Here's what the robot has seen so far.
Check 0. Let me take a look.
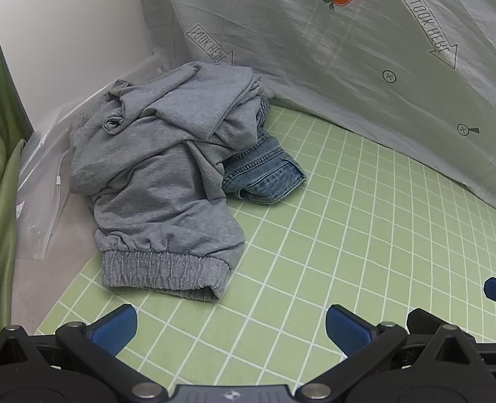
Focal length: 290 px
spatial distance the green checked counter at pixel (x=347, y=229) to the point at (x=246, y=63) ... 45.3 cm.
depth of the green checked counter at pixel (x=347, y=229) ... 40.2 cm.
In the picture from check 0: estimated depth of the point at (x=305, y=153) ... 52.8 cm.
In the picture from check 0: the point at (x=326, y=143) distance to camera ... 56.0 cm.
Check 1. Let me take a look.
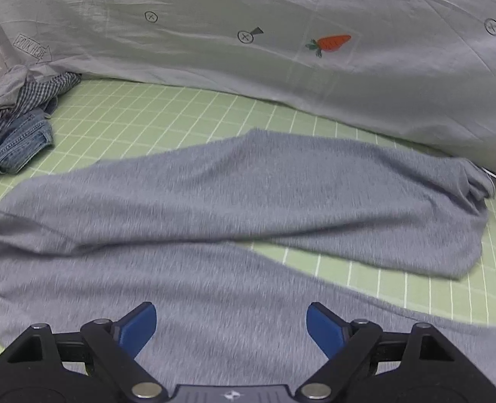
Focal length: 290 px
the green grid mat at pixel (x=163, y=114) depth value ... 48.1 cm.
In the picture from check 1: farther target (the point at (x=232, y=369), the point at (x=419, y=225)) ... The point at (x=419, y=225).
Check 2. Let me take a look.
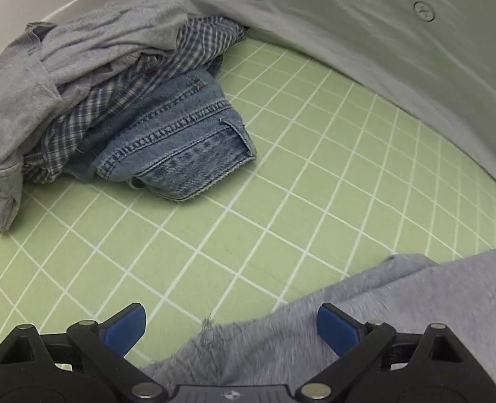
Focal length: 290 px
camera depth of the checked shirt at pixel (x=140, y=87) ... 24.6 cm.
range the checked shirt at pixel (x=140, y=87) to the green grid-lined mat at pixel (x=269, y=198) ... 16.3 cm.
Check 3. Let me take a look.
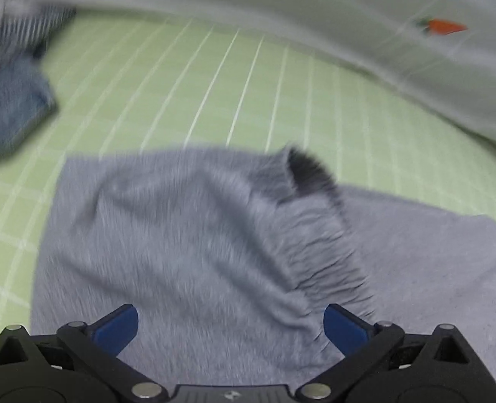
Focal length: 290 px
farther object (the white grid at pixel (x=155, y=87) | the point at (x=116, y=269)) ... The white grid at pixel (x=155, y=87).
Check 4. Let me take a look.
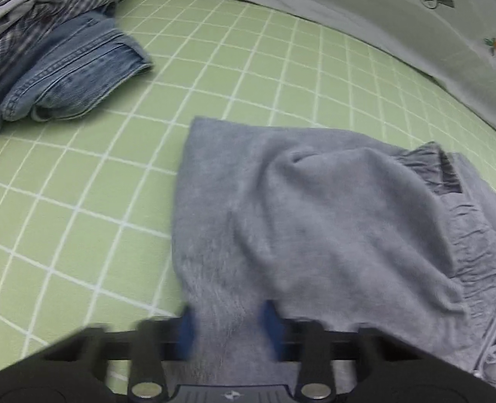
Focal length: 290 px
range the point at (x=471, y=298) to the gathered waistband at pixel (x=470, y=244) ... 3.8 cm.
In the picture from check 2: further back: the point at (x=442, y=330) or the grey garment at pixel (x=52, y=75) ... The grey garment at pixel (x=52, y=75).
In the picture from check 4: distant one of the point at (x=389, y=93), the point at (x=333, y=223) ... The point at (x=389, y=93).
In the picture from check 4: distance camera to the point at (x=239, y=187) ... 15.7 cm.
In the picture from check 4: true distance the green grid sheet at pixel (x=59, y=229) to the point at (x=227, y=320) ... 13.1 cm.
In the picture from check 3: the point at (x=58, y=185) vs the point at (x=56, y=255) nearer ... The point at (x=56, y=255).
